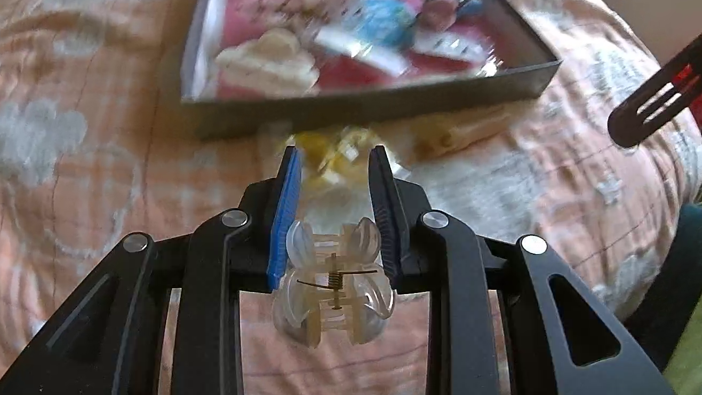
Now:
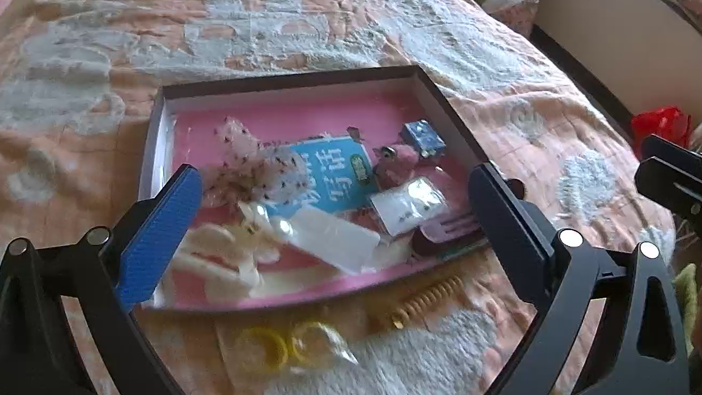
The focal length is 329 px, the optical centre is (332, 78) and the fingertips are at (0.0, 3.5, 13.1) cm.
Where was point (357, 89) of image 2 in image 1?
out of view
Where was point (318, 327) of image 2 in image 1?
[366, 134]
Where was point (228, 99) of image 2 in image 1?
out of view
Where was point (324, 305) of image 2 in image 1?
[373, 117]
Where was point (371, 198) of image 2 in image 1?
[413, 38]
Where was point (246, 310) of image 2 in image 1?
[298, 99]
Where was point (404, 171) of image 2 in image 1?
[444, 12]
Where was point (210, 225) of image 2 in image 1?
[269, 33]
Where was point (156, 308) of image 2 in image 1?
[203, 104]
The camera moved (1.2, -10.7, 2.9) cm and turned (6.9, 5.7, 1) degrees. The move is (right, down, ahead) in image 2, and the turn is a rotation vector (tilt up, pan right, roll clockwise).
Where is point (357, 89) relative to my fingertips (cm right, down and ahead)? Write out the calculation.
Match in image 1: out of view, so can't triangulate
Estimated depth ≈ 38.2 cm
Right of the camera = (x - centre x) · depth / focal length = (357 - 332) · 38.2 / 329 = 2.9 cm
Down from the camera = (y - centre y) · depth / focal length = (89 - 78) · 38.2 / 329 = 1.3 cm
Offset = (right, down, depth) - fingertips = (2.9, 1.3, 38.2) - (0.0, 3.5, 13.1) = (2.9, -2.2, 25.1) cm
Between the fingers? no
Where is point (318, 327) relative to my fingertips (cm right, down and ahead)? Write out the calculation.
Match in image 1: (366, 134)
Lens distortion: too large to triangulate
Estimated depth ≈ 17.5 cm
Right of the camera ≈ -0.9 cm
Down from the camera ≈ 16.8 cm
Offset = (right, down, depth) - fingertips = (-0.9, 16.8, 17.5) - (0.0, 3.5, 13.1) = (-0.9, 13.3, 4.4) cm
Between the fingers? no
